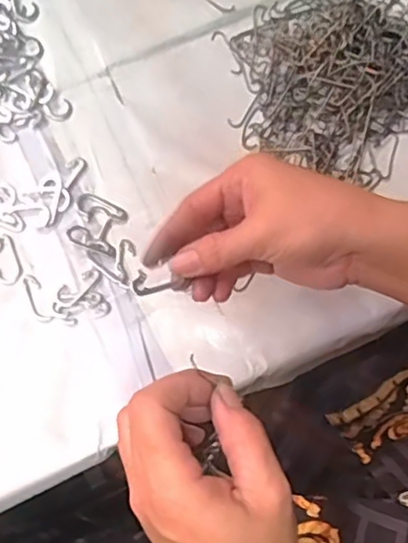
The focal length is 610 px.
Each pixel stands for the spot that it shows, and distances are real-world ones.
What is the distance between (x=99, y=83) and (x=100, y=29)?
0.047 meters

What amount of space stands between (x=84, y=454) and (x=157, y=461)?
0.527 ft

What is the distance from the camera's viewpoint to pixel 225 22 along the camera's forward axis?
50.9 centimetres

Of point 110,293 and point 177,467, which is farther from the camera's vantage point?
point 110,293

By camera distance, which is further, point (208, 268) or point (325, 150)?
point (325, 150)

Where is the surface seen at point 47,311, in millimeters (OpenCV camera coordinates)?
(-108, 28, 416)

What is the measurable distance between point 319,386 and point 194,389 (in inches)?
11.04

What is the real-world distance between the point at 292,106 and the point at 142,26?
13.6 cm

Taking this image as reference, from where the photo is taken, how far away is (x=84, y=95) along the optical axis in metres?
0.482

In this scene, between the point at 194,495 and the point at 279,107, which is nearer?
the point at 194,495

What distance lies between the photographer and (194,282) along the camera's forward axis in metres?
0.356

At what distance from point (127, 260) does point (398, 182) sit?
0.677 ft

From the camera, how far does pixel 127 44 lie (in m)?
0.501

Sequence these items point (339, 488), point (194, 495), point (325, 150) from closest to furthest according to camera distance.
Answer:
point (194, 495), point (339, 488), point (325, 150)

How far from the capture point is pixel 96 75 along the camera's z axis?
0.490 metres

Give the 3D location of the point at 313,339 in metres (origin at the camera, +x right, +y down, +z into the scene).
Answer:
(0.076, 0.049, 0.421)

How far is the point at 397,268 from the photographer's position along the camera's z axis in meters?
0.338

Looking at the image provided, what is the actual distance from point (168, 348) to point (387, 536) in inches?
7.23

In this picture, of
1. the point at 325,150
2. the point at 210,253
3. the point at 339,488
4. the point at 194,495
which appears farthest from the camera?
the point at 325,150

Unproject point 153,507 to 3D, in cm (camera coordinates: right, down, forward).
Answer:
(-2.1, 9.8, 23.9)

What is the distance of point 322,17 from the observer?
0.493m

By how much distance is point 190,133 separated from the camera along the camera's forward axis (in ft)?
1.565

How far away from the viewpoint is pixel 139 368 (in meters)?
0.407
